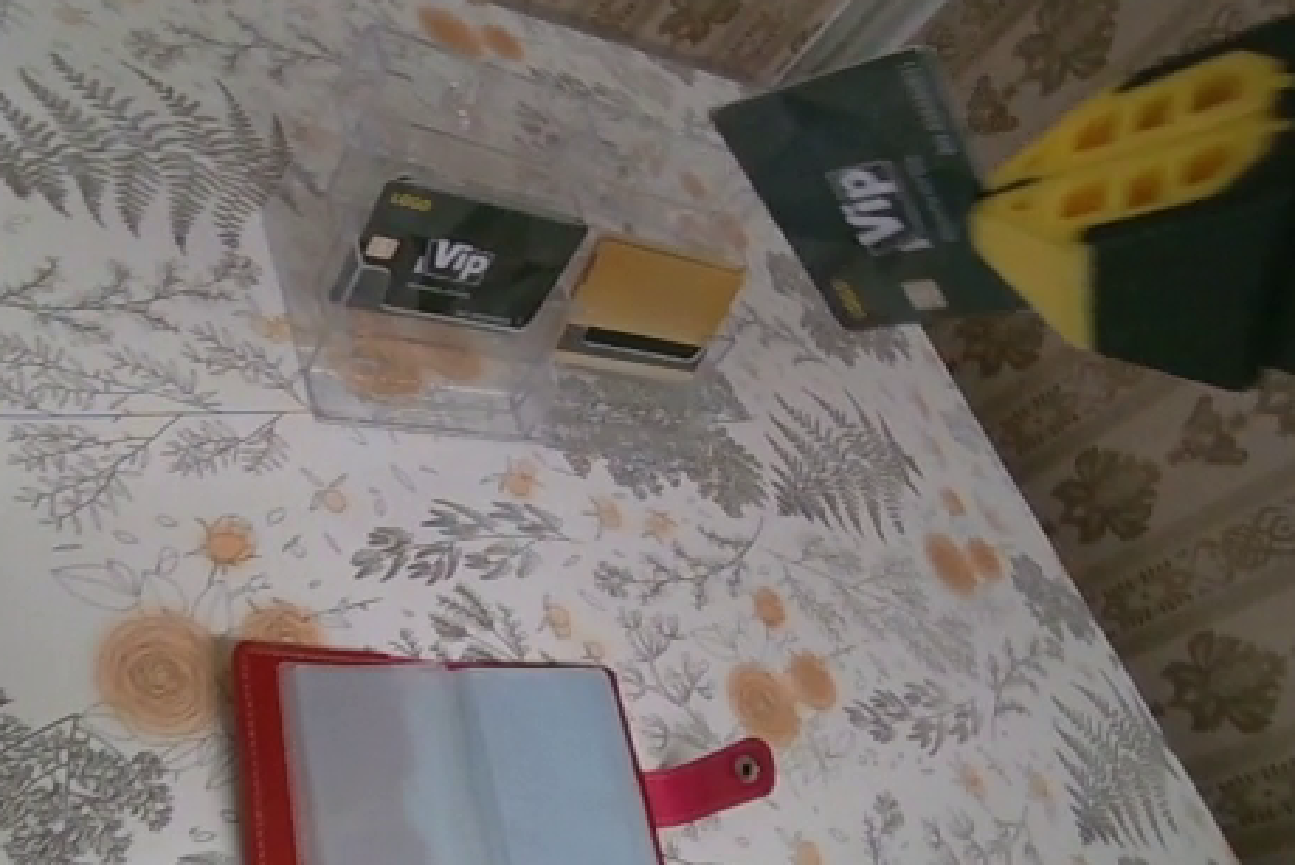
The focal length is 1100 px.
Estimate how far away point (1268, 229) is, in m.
0.206
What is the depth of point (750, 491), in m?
0.547
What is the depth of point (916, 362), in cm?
73.3
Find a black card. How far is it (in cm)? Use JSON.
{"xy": [854, 159], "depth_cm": 26.0}
